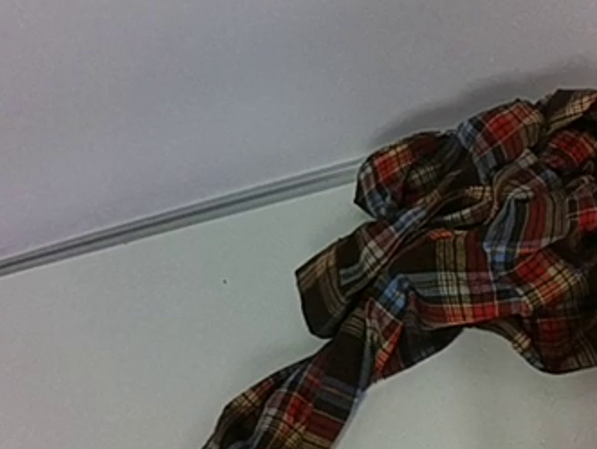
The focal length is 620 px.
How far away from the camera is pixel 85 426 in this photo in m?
0.65

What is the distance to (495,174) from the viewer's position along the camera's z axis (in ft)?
1.61

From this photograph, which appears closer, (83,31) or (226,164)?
(83,31)

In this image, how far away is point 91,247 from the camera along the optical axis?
33.25 inches

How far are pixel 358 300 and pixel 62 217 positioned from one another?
516mm

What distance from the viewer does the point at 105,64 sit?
2.160ft

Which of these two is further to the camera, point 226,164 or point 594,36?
point 226,164

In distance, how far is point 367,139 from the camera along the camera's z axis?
73.6cm

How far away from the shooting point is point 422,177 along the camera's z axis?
1.920 feet

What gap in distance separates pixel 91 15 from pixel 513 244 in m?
0.48

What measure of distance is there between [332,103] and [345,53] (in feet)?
0.23

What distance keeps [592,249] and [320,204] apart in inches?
12.66

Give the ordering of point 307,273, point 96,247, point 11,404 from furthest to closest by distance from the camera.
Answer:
point 96,247
point 11,404
point 307,273

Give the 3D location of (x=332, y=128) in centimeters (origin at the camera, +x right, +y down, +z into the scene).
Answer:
(4.0, -11.2, 72.3)

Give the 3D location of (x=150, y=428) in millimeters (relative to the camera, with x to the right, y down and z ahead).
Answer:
(-155, 211, 611)

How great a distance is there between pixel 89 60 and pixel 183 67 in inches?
4.28

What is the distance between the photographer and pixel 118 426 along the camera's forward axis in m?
0.63

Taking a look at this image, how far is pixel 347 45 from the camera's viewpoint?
0.64m

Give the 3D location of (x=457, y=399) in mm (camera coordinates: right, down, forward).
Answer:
(133, 150, 503)

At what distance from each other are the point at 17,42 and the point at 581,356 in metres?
0.65

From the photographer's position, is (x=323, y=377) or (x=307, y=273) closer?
(x=323, y=377)

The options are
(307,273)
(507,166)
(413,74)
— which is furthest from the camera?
(413,74)

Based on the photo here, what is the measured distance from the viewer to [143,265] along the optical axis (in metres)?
0.77
